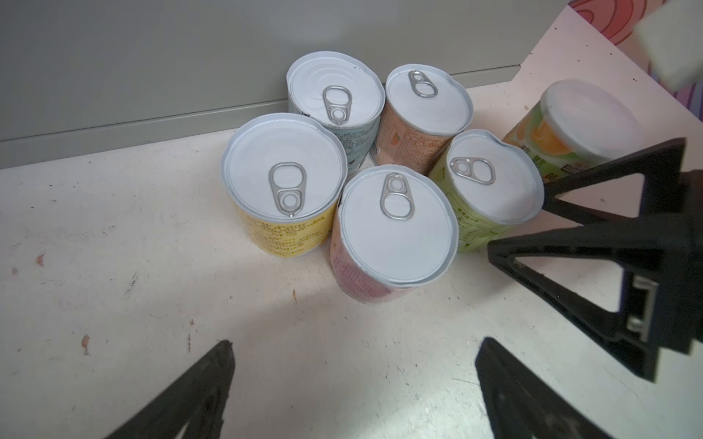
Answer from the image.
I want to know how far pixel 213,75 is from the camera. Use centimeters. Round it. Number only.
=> 18
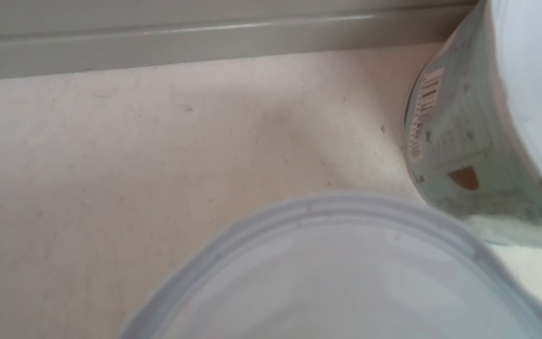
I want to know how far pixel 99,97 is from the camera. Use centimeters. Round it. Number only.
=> 13
